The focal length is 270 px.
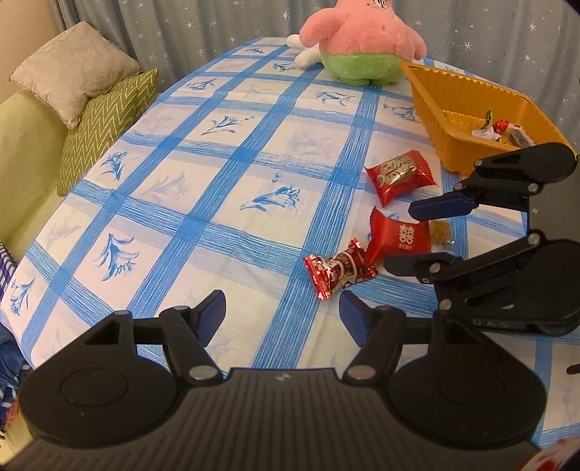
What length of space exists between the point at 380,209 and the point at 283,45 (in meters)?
0.55

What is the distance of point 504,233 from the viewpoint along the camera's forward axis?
0.707 ft

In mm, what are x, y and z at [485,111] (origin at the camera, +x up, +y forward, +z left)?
(200, 328, -343)

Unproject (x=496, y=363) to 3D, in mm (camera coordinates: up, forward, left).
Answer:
(-37, 51, -60)

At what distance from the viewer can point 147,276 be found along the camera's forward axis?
8.46 inches

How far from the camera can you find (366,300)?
0.19 meters

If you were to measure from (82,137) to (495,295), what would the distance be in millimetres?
1039

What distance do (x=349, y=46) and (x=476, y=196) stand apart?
307 mm

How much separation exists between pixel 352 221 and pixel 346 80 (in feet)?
0.95

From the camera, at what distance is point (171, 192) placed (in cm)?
27.4

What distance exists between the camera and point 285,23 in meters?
0.61

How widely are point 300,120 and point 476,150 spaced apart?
22.2cm

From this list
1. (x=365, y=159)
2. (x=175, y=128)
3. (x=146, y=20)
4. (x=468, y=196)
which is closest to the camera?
(x=468, y=196)

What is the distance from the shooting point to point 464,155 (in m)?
0.23

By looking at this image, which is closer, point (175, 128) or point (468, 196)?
point (468, 196)

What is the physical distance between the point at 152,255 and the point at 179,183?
91 millimetres

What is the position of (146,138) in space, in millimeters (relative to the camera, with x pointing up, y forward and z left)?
(134, 346, 201)

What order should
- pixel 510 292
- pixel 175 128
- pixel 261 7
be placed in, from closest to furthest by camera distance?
pixel 510 292 → pixel 175 128 → pixel 261 7

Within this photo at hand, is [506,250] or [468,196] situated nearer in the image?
[506,250]

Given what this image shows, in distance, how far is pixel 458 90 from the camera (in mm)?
321

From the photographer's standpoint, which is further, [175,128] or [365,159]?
[175,128]

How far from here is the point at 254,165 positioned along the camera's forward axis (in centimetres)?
29.0

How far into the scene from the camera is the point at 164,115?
38.1 centimetres
